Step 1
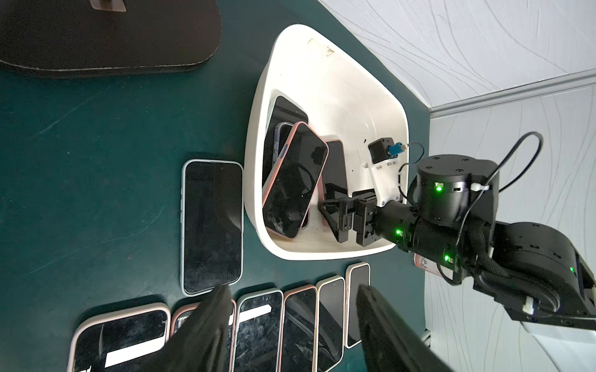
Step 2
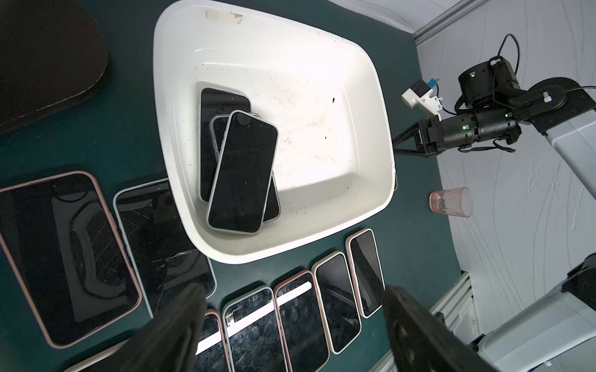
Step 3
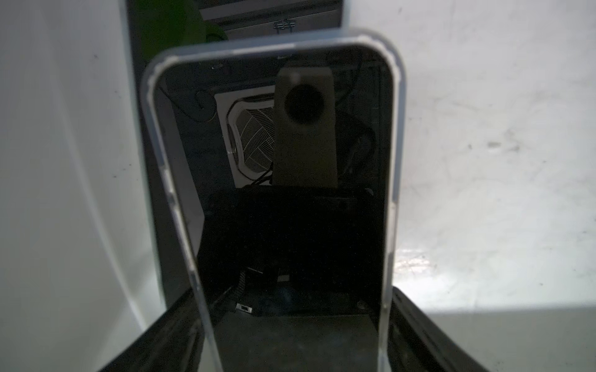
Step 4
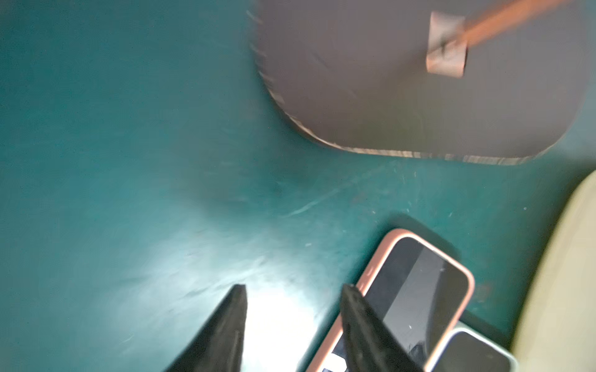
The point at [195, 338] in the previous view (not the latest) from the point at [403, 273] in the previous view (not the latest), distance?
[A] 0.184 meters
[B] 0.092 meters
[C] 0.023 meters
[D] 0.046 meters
B

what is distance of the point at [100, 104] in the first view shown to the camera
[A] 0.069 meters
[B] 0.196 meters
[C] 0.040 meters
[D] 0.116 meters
B

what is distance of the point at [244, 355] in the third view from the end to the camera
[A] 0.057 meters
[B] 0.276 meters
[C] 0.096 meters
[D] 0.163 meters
B

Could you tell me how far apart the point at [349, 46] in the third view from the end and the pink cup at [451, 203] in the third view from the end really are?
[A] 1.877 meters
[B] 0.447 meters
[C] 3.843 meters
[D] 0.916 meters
B

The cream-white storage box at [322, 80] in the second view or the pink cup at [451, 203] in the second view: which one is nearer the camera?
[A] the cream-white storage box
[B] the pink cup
A

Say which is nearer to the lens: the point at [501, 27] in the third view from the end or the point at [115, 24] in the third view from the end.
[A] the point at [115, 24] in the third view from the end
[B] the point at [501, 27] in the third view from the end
A

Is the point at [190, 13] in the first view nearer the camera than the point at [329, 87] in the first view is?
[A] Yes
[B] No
A

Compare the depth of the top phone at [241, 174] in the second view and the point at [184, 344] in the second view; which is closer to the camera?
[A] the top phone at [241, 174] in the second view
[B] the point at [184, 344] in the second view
B

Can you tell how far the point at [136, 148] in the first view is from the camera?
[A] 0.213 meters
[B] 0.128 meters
A

